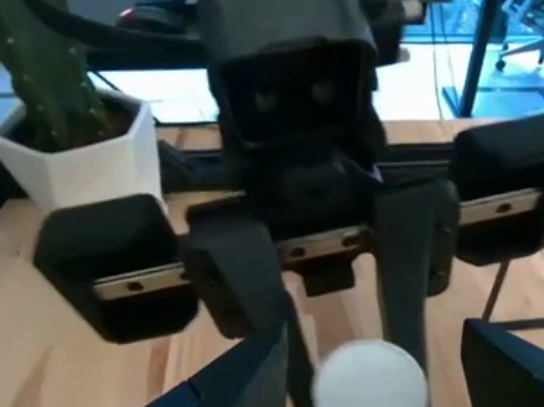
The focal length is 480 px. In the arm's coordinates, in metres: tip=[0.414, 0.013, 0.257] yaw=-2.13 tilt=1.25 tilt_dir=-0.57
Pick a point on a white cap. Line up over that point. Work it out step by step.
White cap: pixel (368, 387)
Where the gripper would land: (380, 359)
Error right in the image ≈ -0.003 m
Error up in the image ≈ -0.007 m
Image right, in the arm's axes = (cos(yaw), sin(yaw)) = (cos(-2.13), sin(-2.13)) = (-0.531, -0.848)
Image up, in the arm's axes = (-sin(yaw), cos(yaw)) = (0.848, -0.531)
Move = error right * image right + error up * image up = -0.003 * (-0.531, -0.848) + (-0.007) * (0.848, -0.531) = (-0.004, 0.006) m
Goal = tip + move = (0.414, 0.013) + (-0.004, 0.006) = (0.410, 0.019) m
Length of the move = sqrt((-0.004)^2 + 0.006^2) = 0.007 m
Lined up to begin with (within 0.02 m)? 0.007 < 0.02, so yes
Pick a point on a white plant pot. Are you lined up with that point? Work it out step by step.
White plant pot: pixel (104, 170)
Where the gripper would land: (380, 359)
Error right in the image ≈ -0.221 m
Error up in the image ≈ 0.317 m
Image right, in the arm's axes = (cos(yaw), sin(yaw)) = (cos(-2.13), sin(-2.13)) = (-0.531, -0.848)
Image up, in the arm's axes = (-sin(yaw), cos(yaw)) = (0.848, -0.531)
Move = error right * image right + error up * image up = -0.221 * (-0.531, -0.848) + 0.317 * (0.848, -0.531) = (0.386, 0.019) m
Goal = tip + move = (0.414, 0.013) + (0.386, 0.019) = (0.800, 0.032) m
Length of the move = sqrt(0.386^2 + 0.019^2) = 0.386 m
Lined up (within 0.02 m)? 0.386 >= 0.02, so no
